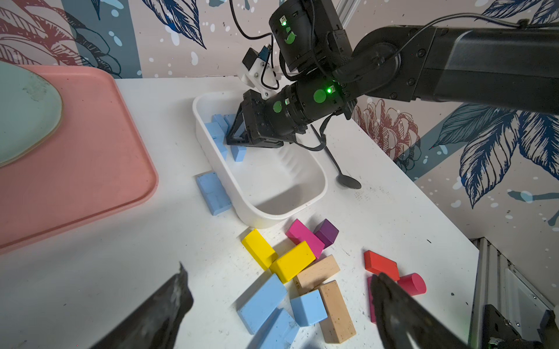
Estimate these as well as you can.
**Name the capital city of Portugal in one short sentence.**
The capital of Portugal is Lisbon.

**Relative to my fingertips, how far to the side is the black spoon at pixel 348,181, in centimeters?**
Right: 15.7 cm

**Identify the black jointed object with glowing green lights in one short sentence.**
It is a robot arm with a gripper.

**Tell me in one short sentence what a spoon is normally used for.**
It is normally used for eating, stirring or serving food.

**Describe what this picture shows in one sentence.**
A black robot arm reaches into a white container on a white table scattered with colourful blocks, in front of a wall decorated with leaf patterns.

